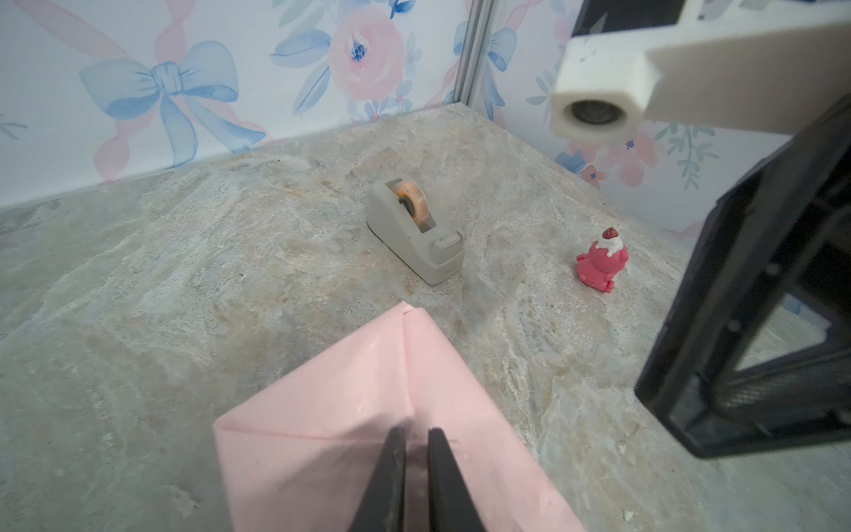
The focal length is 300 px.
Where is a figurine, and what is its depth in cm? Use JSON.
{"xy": [601, 263], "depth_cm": 31.7}
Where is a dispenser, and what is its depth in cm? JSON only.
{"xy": [413, 235], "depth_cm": 29.9}
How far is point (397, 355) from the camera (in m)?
0.105
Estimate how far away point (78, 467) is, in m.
0.179
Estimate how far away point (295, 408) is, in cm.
9.1
